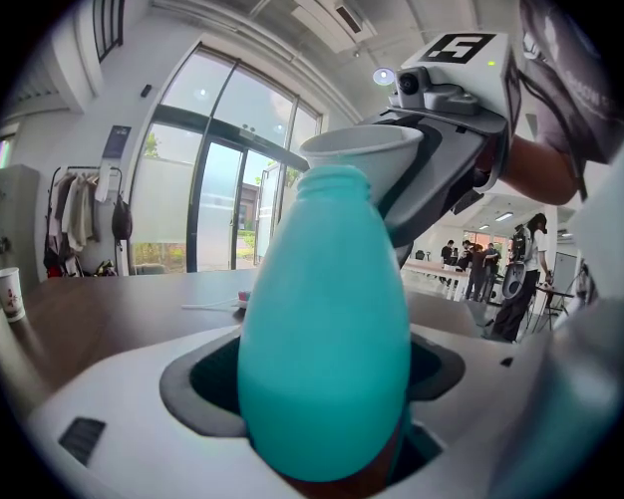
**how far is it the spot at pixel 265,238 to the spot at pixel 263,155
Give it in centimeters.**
170.1 centimeters

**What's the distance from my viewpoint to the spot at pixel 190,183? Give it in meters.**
1.842 meters

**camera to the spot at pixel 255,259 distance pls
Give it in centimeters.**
328.1 centimeters

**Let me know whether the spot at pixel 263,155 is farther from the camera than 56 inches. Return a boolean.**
True

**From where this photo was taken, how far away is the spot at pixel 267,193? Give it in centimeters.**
304.2 centimeters

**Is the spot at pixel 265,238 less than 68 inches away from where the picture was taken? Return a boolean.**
False

